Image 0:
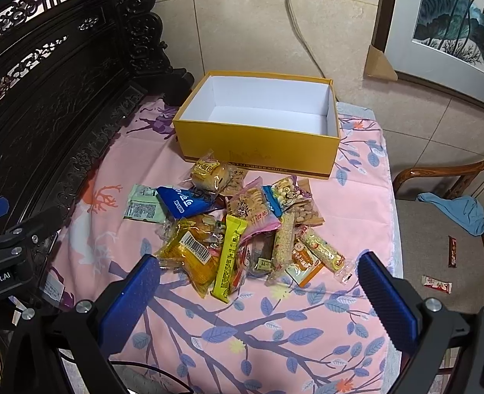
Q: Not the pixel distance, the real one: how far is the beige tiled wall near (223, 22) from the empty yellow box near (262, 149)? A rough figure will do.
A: 15 in
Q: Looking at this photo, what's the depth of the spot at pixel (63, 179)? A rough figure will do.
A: 17 in
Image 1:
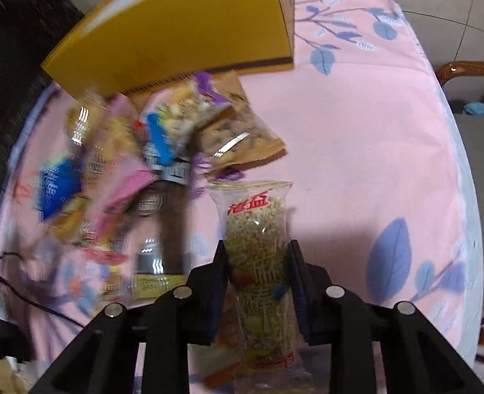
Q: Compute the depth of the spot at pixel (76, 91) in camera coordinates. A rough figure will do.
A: 10 in
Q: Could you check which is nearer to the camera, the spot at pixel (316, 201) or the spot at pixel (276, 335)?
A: The spot at pixel (276, 335)
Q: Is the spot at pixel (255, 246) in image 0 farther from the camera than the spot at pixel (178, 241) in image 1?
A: Yes
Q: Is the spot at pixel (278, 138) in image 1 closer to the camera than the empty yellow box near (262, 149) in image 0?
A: Yes
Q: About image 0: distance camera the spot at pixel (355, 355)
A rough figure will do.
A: 11 in
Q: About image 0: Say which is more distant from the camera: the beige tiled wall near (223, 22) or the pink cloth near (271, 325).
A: The beige tiled wall
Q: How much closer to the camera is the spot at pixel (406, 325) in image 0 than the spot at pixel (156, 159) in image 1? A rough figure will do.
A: 5 in
